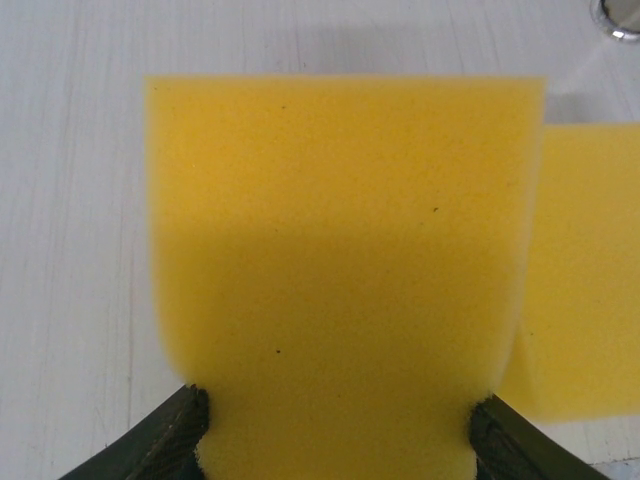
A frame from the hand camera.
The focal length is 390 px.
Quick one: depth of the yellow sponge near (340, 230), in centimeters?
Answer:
6.7 cm
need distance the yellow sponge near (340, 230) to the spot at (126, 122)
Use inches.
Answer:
4.3 in
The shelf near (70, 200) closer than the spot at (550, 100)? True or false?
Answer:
True
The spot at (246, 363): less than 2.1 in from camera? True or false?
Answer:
False
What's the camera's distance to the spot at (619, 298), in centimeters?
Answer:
10.7 cm
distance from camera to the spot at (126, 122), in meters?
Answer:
0.139 m
